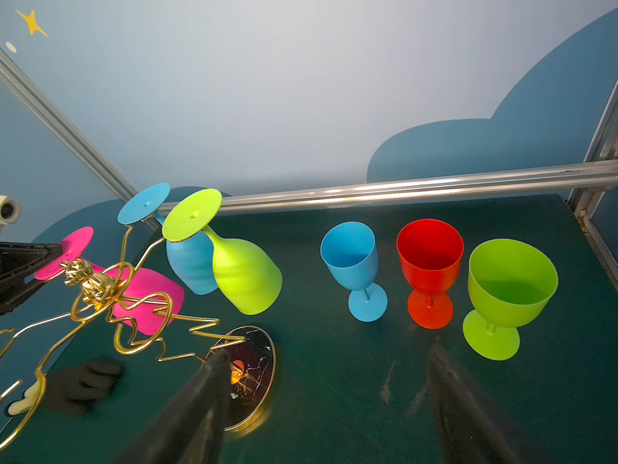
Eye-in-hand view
the spot at column 70, row 162-the spot at column 584, row 299 closer to camera = the spot at column 584, row 299
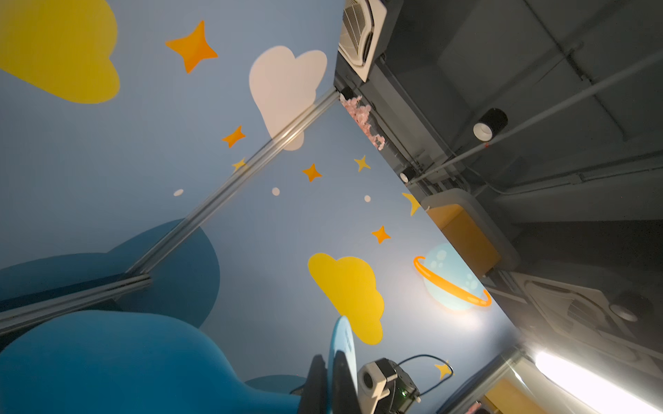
the spot at column 524, row 195-the spot at column 82, row 161 closer to camera = the spot at column 82, row 161
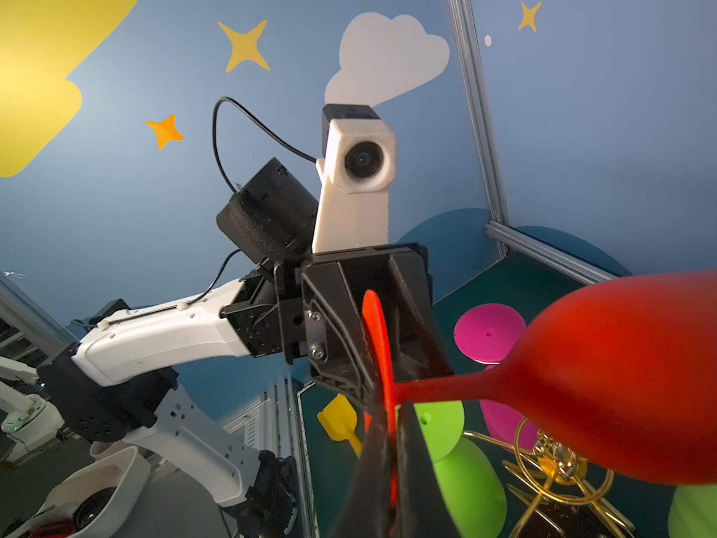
the spot at column 148, row 403-the spot at column 256, row 381 closer to camera = the spot at column 148, row 403
